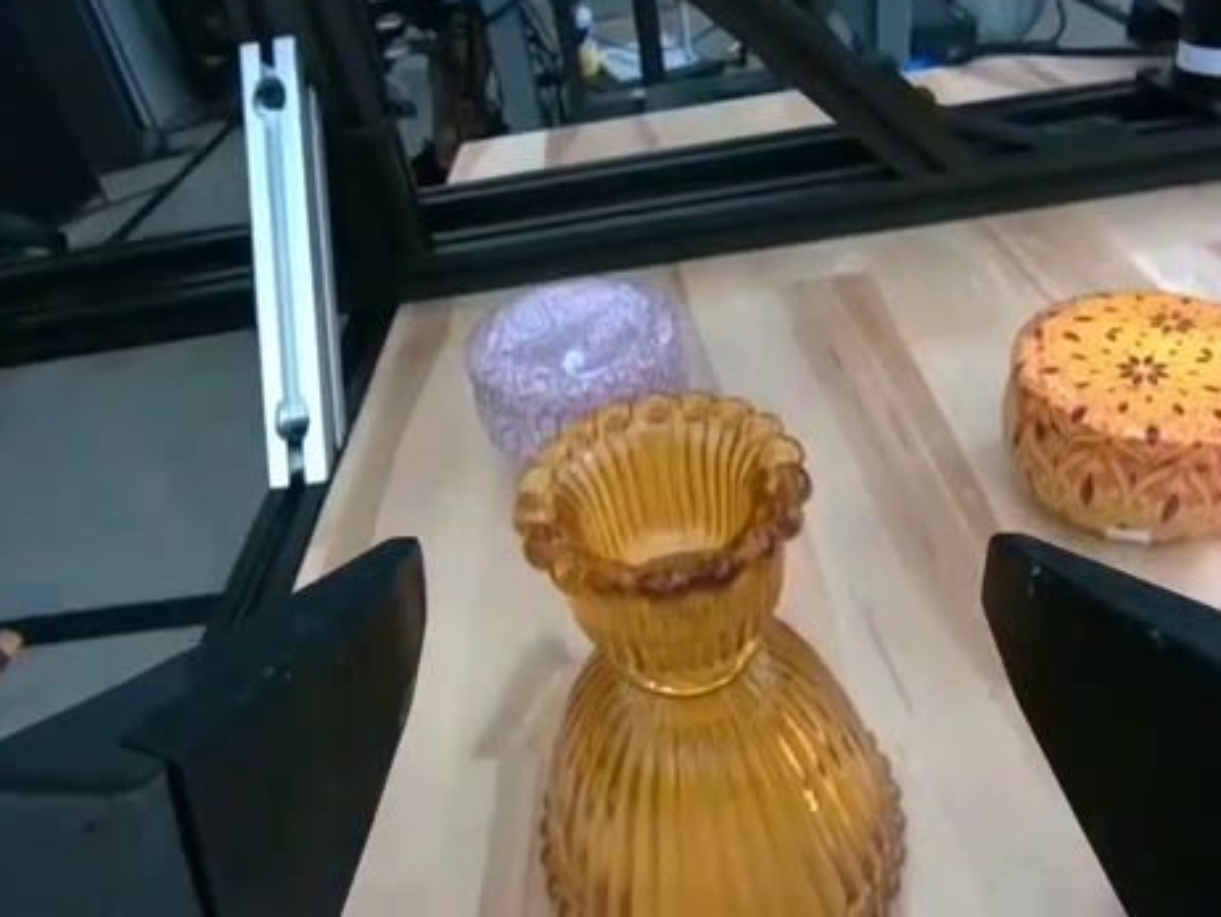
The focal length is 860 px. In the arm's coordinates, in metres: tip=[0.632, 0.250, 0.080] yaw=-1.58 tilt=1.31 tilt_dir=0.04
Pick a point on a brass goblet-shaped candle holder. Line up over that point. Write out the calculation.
Brass goblet-shaped candle holder: at (722, 802)
Where the gripper would land: (732, 615)
Gap right in the picture: about -0.008 m
Gap up in the picture: about -0.002 m
Picture right, in the arm's axes = (cos(yaw), sin(yaw)) = (cos(-1.58), sin(-1.58)) = (-0.009, -1.000)
Picture up, in the arm's axes = (-sin(yaw), cos(yaw)) = (1.000, -0.009)
Move = gap right * picture right + gap up * picture up = -0.008 * (-0.009, -1.000) + (-0.002) * (1.000, -0.009) = (-0.002, 0.008) m
New position = tip + move = (0.632, 0.250) + (-0.002, 0.008) = (0.630, 0.258) m
Distance to move = sqrt((-0.002)^2 + 0.008^2) = 0.008 m
Lined up to begin with (within 0.02 m)? 0.008 < 0.02, so yes
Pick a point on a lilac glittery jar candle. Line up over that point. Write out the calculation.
Lilac glittery jar candle: at (577, 347)
Where the gripper would land: (732, 615)
Gap right in the picture: about -0.036 m
Gap up in the picture: about 0.130 m
Picture right, in the arm's axes = (cos(yaw), sin(yaw)) = (cos(-1.58), sin(-1.58)) = (-0.009, -1.000)
Picture up, in the arm's axes = (-sin(yaw), cos(yaw)) = (1.000, -0.009)
Move = gap right * picture right + gap up * picture up = -0.036 * (-0.009, -1.000) + 0.130 * (1.000, -0.009) = (0.130, 0.035) m
New position = tip + move = (0.632, 0.250) + (0.130, 0.035) = (0.762, 0.285) m
Distance to move = sqrt(0.130^2 + 0.035^2) = 0.135 m
Lined up to begin with (within 0.02 m)? 0.135 >= 0.02, so no
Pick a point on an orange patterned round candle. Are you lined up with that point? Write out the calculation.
Orange patterned round candle: at (1158, 387)
Where the gripper would land: (732, 615)
Gap right in the picture: about 0.095 m
Gap up in the picture: about 0.081 m
Picture right, in the arm's axes = (cos(yaw), sin(yaw)) = (cos(-1.58), sin(-1.58)) = (-0.009, -1.000)
Picture up, in the arm's axes = (-sin(yaw), cos(yaw)) = (1.000, -0.009)
Move = gap right * picture right + gap up * picture up = 0.095 * (-0.009, -1.000) + 0.081 * (1.000, -0.009) = (0.080, -0.096) m
New position = tip + move = (0.632, 0.250) + (0.080, -0.096) = (0.712, 0.154) m
Distance to move = sqrt(0.080^2 + (-0.096)^2) = 0.125 m
Lined up (within 0.02 m)? 0.125 >= 0.02, so no
